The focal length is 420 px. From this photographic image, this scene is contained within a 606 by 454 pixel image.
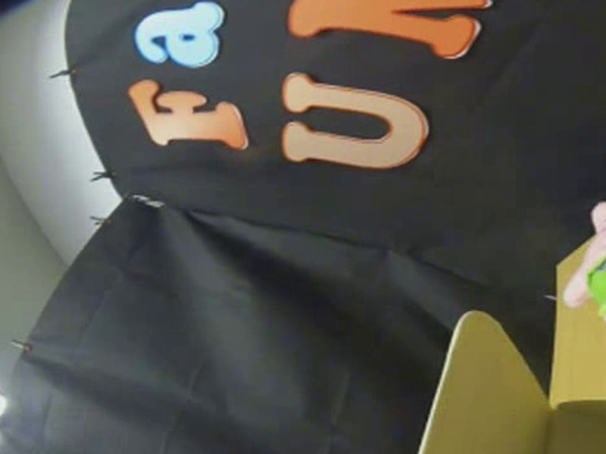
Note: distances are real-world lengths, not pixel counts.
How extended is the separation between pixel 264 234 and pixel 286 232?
5.7 centimetres

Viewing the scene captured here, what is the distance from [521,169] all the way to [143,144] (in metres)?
0.856

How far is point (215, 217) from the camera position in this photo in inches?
44.41

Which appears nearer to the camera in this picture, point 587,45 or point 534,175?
point 587,45

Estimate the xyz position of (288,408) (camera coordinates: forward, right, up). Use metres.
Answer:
(0.848, -0.045, -0.449)

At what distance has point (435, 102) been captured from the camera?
0.678 m

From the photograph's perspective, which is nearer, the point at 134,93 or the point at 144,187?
the point at 134,93

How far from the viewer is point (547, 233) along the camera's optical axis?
787 mm

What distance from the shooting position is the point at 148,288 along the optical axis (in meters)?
1.021

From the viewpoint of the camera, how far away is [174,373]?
0.883 meters

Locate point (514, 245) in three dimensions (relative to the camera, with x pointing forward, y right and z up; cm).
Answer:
(85.7, 46.3, -2.8)

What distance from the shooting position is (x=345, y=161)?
0.866 metres

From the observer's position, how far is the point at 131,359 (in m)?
0.898

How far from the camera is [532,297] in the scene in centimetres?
96.2

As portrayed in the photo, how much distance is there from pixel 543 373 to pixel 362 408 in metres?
0.495

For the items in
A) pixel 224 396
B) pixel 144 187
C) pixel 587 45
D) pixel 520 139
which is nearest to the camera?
pixel 587 45

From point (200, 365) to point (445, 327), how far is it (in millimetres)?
628

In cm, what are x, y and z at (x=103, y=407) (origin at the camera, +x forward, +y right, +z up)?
(81.8, -48.8, -42.2)

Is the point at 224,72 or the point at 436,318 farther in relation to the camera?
the point at 436,318

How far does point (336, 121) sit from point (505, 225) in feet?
1.400

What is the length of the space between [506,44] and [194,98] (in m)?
0.598

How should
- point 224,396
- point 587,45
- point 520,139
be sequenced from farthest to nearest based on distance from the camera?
point 224,396 → point 520,139 → point 587,45

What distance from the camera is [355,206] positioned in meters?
0.962
